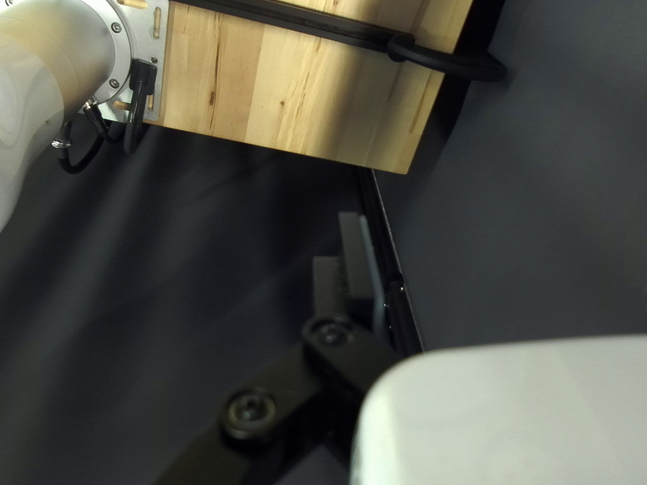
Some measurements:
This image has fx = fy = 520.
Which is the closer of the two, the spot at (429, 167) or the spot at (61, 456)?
The spot at (61, 456).
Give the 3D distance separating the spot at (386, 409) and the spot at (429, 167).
69.7 centimetres.
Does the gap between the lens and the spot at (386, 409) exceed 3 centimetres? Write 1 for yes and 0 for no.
1
